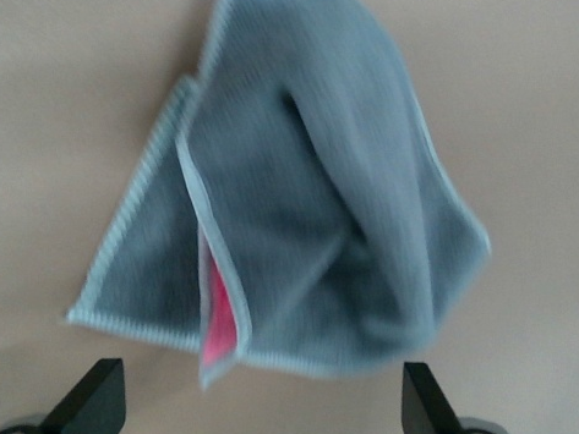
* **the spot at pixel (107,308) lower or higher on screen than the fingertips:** Higher.
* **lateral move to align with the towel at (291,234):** Right by 0.8 cm.
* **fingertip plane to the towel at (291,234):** 3.0 cm.
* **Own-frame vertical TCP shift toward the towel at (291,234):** Up.
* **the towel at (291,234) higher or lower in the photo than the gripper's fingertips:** Higher.
